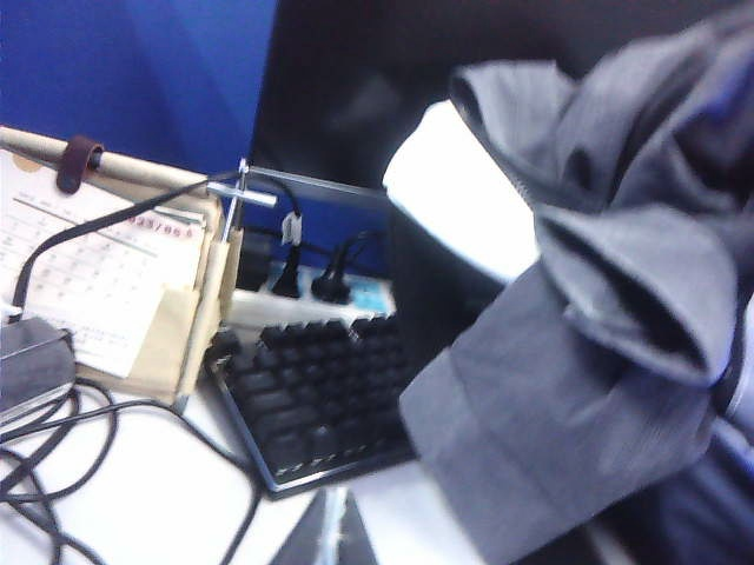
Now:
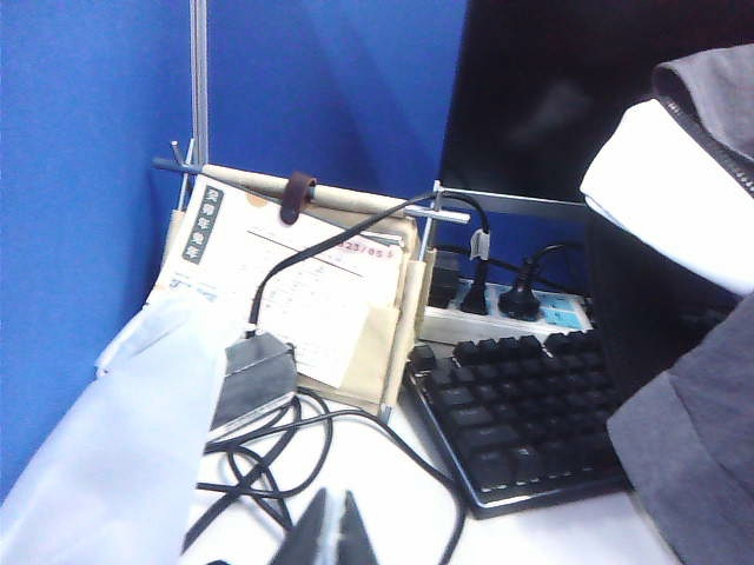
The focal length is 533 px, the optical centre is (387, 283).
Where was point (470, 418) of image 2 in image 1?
[271, 402]
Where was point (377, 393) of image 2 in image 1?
[172, 381]
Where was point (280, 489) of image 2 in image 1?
[47, 491]
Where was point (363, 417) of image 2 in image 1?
[155, 407]
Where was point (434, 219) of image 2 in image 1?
[239, 199]
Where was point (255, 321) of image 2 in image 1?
[20, 304]
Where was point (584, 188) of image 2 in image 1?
[386, 181]
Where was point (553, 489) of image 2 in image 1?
[346, 464]
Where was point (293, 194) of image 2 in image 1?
[74, 160]
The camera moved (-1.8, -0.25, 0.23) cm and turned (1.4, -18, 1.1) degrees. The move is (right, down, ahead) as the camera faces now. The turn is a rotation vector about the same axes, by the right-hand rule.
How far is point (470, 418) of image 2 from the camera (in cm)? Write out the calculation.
In image 1: (271, 402)
Lens distortion: small
Corrected for the turn = (271, 402) rotated by (-1.4, 18, -1.1) degrees = (443, 414)
Disparity in x = 443 - 470 = -27 px
Pixels from centre = 443 - 387 = 56 px
Depth = (focal length · move right - pixels from centre · move ahead) / disparity = (533 · (-1.8) - 56 · 0.23) / (-27) = (-959.4 - 12.88) / (-27) = -972.28 / (-27) = 36.0 cm
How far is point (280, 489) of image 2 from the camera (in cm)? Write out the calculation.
In image 1: (47, 491)
Lens distortion: small
Corrected for the turn = (47, 491) rotated by (-1.4, 18, -1.1) degrees = (250, 482)
Disparity in x = 250 - 280 = -30 px
Pixels from centre = 250 - 387 = -137 px
Depth = (focal length · move right - pixels from centre · move ahead) / disparity = (533 · (-1.8) - (-137) · 0.23) / (-30) = (-959.4 - (-31.51)) / (-30) = -927.89 / (-30) = 30.9 cm
